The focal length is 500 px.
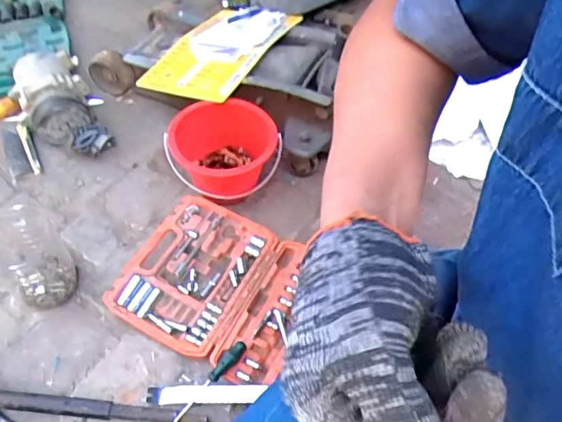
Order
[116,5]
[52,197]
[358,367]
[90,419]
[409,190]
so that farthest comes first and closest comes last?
1. [116,5]
2. [52,197]
3. [90,419]
4. [409,190]
5. [358,367]

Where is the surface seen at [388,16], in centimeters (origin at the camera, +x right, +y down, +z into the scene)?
(7.4, -13.4, 34.5)

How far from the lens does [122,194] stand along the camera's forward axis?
89.8 centimetres

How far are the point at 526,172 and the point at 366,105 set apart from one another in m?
0.109

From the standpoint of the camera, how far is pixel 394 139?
0.300m

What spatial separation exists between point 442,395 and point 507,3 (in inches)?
7.99

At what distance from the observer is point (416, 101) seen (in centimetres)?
31.2

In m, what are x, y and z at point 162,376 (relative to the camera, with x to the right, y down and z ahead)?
(-0.170, 0.238, 0.720)

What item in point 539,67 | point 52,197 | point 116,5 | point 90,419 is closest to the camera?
point 539,67

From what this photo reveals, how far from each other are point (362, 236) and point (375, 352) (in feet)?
0.169

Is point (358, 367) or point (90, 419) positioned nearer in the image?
point (358, 367)

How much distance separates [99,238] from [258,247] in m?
0.272

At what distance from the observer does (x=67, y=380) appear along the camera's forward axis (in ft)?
2.335

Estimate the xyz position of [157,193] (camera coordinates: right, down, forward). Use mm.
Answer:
(-223, -31, 905)

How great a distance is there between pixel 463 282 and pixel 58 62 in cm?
86.7

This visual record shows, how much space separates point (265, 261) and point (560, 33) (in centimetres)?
62.2

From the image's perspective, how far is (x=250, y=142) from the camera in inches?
35.37

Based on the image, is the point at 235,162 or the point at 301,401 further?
the point at 235,162

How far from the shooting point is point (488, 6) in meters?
0.277

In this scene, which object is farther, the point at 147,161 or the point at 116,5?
the point at 116,5

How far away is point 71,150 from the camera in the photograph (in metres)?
0.932

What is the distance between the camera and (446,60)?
0.326 m

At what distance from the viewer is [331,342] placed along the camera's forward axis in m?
0.205
